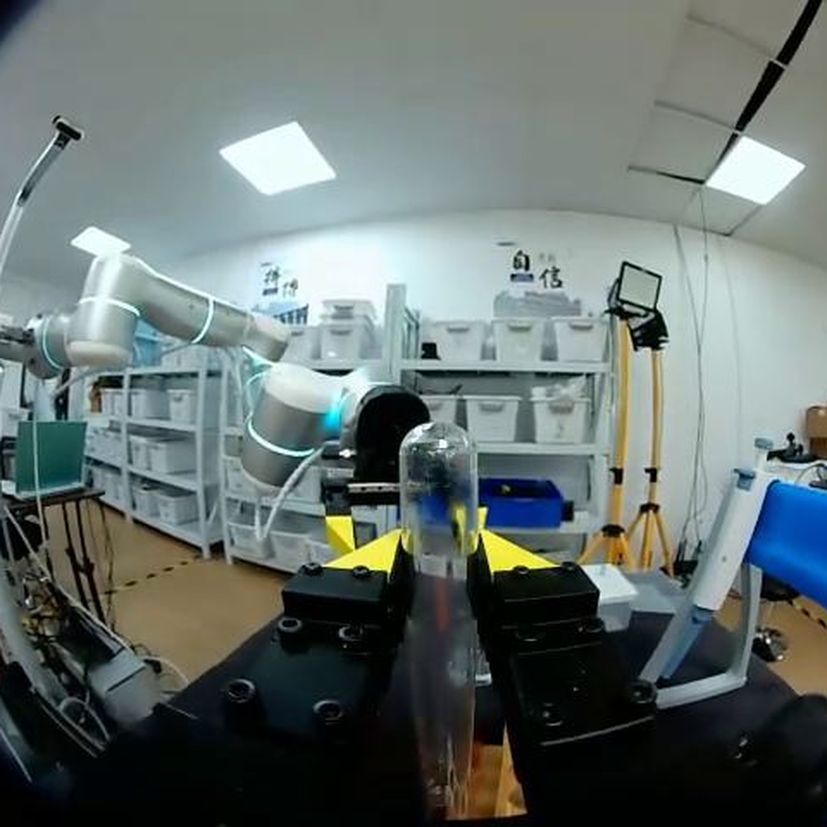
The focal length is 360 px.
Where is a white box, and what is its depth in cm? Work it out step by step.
Pixel: (491, 414)
Opposite edges: (467, 418), (516, 418)
Apparent size = 516 − 467 = 49 px
Physical size ≈ 24.5 cm
Distance from the camera = focal length × physical size / apparent size = 360 × 24.5 / 49 = 180.0 cm
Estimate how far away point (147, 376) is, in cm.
254.5
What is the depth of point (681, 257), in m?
2.18
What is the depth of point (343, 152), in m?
1.79
